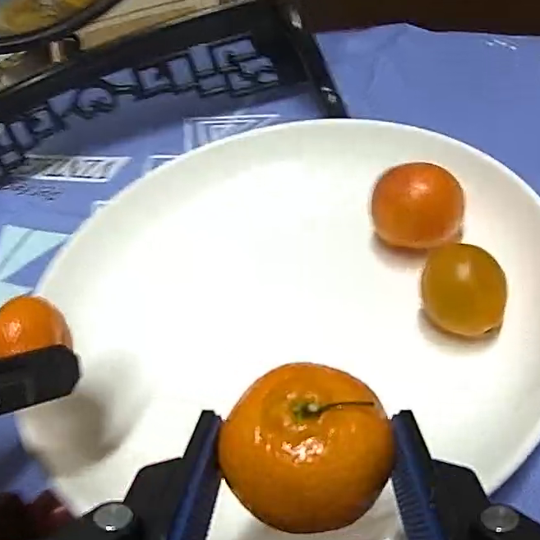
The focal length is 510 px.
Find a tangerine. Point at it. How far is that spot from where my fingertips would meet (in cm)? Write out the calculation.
Where the fingertips would meet: at (307, 432), depth ~ 12.9 cm
Tangerine: at (417, 205), depth ~ 22.2 cm
Ahead = object depth - fingertip depth = 22.2 - 12.9 = 9.3 cm
Right of the fingertips ~ 5.0 cm
Down from the fingertips ~ -7.6 cm
Total distance = sqrt(ahead**2 + right**2 + down**2) = sqrt(9.3**2 + 5.0**2 + (-7.6)**2) = 13.0 cm
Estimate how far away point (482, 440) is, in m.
0.17
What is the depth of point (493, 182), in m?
0.24
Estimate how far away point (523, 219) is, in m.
0.22
